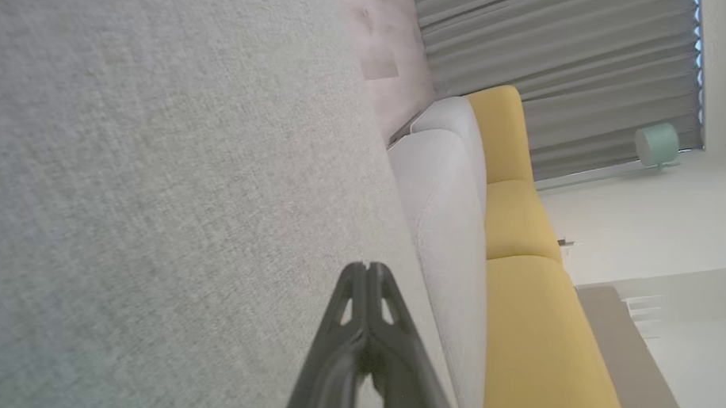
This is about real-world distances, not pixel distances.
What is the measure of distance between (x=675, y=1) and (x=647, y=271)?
2.33 meters

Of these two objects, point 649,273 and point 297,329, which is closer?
point 297,329

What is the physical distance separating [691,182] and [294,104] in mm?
3334

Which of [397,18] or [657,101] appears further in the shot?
[657,101]

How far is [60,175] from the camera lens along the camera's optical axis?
10.7 centimetres

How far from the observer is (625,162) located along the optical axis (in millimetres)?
3332

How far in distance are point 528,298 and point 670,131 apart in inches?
89.55

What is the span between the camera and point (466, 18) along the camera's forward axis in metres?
3.33

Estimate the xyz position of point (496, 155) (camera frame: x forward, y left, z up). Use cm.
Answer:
(273.6, -92.2, 33.0)

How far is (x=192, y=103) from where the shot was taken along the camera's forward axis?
0.510ft

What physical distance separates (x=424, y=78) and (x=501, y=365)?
2541 mm

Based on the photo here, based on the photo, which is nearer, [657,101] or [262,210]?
[262,210]

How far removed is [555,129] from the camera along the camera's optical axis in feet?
11.16

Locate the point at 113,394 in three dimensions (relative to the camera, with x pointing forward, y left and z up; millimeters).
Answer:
(106, 72, -55)

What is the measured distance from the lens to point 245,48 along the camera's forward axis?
0.20 meters

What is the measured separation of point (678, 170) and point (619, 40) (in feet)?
3.60

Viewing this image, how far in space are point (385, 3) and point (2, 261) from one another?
8.258 ft

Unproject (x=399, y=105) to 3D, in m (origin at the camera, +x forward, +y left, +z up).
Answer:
(2.191, -0.201, 0.532)

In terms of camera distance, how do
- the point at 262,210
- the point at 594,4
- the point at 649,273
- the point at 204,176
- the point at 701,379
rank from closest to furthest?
the point at 204,176 < the point at 262,210 < the point at 701,379 < the point at 649,273 < the point at 594,4

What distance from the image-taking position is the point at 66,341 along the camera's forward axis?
0.10 meters

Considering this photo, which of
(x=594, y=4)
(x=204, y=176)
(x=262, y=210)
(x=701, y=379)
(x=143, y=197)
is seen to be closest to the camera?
(x=143, y=197)

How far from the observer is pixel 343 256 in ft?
0.79

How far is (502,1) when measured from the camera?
3233mm
